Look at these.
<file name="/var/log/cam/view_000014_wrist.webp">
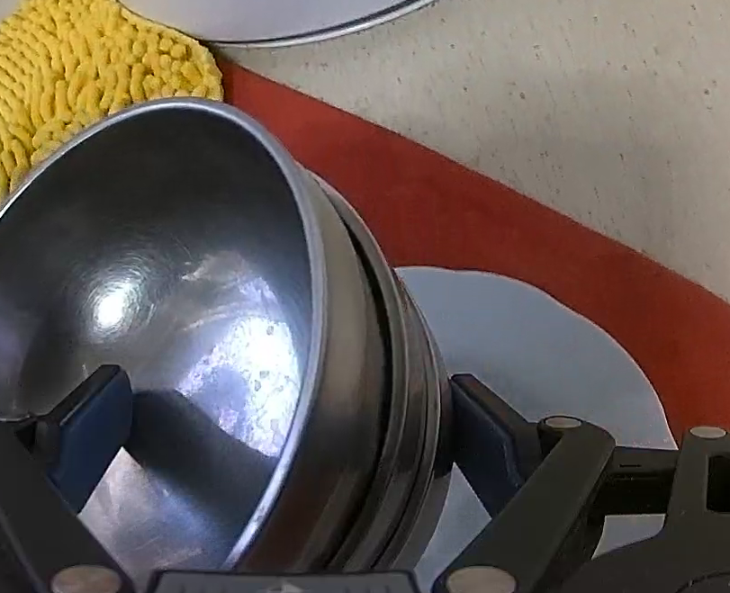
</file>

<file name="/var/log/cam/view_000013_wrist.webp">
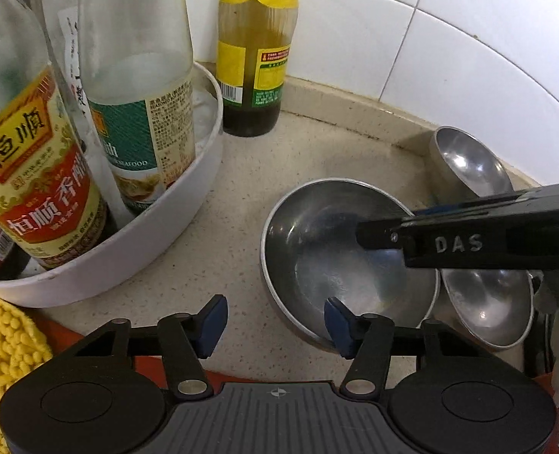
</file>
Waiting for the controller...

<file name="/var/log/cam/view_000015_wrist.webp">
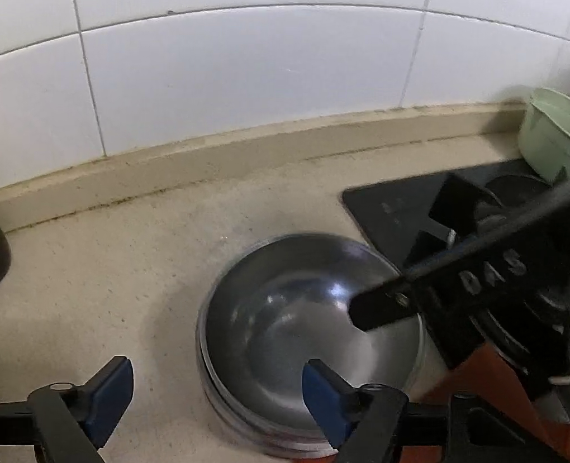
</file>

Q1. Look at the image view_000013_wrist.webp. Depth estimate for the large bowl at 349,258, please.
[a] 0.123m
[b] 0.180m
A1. [b]

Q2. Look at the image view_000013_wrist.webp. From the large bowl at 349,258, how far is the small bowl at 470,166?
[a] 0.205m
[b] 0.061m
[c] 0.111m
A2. [a]

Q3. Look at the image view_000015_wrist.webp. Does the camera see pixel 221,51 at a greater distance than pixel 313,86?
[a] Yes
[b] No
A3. [b]

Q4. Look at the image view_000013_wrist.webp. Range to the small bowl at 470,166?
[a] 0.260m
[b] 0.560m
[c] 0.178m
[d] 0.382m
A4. [a]

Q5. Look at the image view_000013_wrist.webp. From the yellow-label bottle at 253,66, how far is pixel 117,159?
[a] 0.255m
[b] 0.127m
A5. [b]

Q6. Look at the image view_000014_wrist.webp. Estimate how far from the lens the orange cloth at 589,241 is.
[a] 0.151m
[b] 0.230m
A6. [b]

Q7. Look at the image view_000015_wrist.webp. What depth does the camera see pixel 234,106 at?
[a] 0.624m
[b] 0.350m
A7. [b]

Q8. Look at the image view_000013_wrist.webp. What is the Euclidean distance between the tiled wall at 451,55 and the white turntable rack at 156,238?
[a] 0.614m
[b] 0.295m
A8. [b]

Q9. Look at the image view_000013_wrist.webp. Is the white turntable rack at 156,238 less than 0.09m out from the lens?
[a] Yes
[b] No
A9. [b]

